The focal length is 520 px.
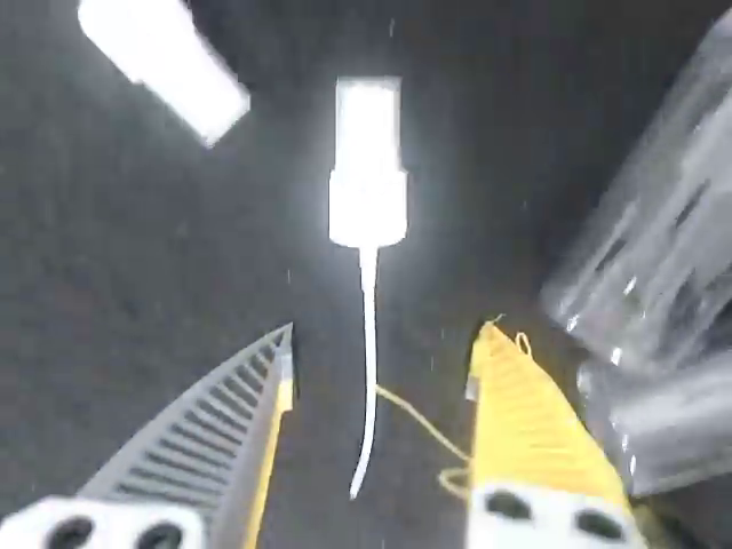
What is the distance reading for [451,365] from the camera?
183 millimetres

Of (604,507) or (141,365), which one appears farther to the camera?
(141,365)

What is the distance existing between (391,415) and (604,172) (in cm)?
10.9

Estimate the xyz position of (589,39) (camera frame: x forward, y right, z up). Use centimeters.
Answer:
(14.3, 6.5, 6.3)

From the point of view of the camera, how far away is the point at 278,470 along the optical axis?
204mm

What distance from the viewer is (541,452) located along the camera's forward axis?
0.086 m

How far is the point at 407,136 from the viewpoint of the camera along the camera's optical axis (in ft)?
0.512

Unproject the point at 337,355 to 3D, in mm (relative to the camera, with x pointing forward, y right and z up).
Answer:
(184, -5, -31)

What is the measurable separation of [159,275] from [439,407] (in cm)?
11.0

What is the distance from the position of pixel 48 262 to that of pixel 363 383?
117 mm

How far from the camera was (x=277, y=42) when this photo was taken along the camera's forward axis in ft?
0.489

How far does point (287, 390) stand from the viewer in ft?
0.386

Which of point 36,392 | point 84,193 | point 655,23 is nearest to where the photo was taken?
point 655,23

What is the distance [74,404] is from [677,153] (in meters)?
0.221

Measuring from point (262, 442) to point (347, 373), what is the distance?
8.6 cm

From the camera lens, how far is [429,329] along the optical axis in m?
0.179

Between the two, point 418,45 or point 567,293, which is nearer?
point 418,45

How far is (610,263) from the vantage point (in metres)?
0.164

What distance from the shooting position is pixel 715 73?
0.139 m

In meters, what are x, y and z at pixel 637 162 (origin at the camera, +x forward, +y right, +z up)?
(0.153, 0.084, 0.031)

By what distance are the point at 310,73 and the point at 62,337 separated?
12.9 cm

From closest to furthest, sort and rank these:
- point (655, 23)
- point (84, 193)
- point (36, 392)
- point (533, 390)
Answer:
point (533, 390), point (655, 23), point (84, 193), point (36, 392)

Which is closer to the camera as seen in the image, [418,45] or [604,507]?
[604,507]
